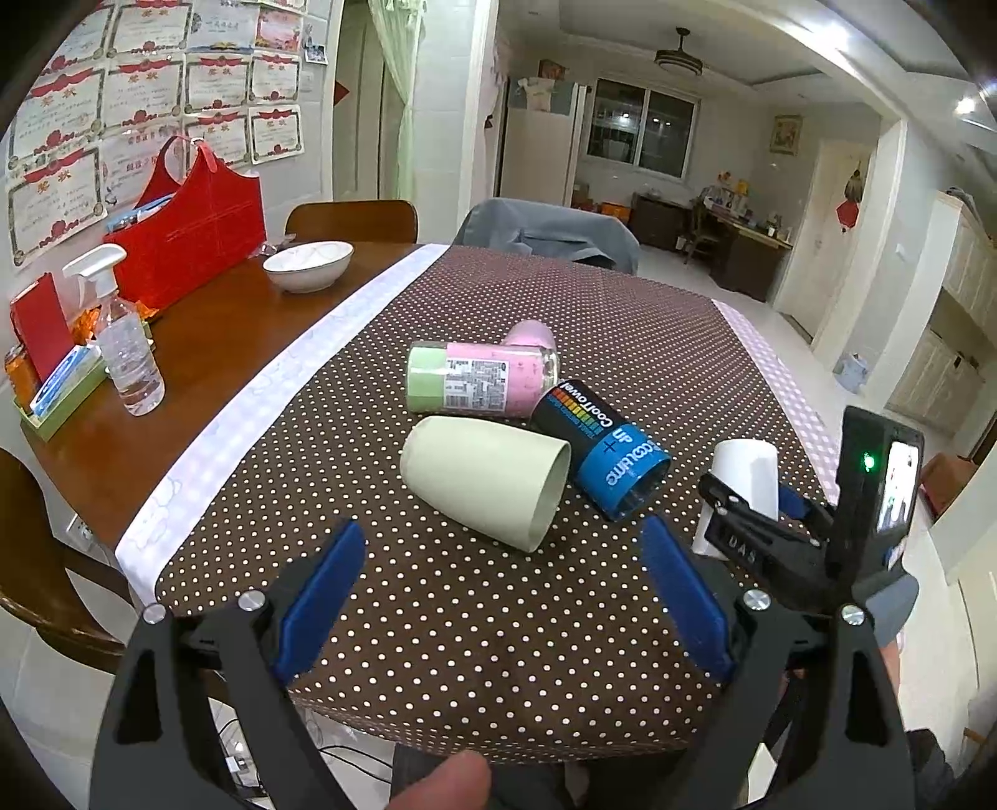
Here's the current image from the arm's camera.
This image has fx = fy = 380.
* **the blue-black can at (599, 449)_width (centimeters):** 5.5
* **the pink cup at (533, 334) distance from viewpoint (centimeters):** 38.9
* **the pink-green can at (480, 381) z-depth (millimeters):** 323
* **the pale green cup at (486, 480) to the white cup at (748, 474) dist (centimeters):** 17.7
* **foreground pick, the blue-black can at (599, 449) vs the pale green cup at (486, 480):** pale green cup
